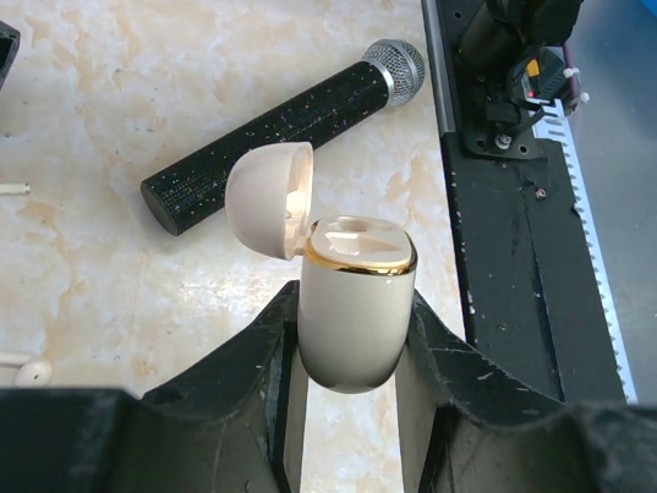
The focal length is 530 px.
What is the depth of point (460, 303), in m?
0.385
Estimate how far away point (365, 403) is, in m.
0.329
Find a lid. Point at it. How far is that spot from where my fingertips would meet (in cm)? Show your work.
Where the fingertips would meet: at (349, 300), depth ≈ 14.9 cm
Lid: at (270, 175), depth ≈ 12.0 cm
Ahead = object depth − fingertip depth = 12.0 − 14.9 = -2.9 cm
Right of the fingertips ≈ -1.8 cm
Down from the fingertips ≈ -3.2 cm
Straight-line distance = √(ahead² + right² + down²) = √((-2.9)² + (-1.8)² + (-3.2)²) = 4.7 cm
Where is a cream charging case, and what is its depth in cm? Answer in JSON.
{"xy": [357, 250], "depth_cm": 9.9}
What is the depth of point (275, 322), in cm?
11.1
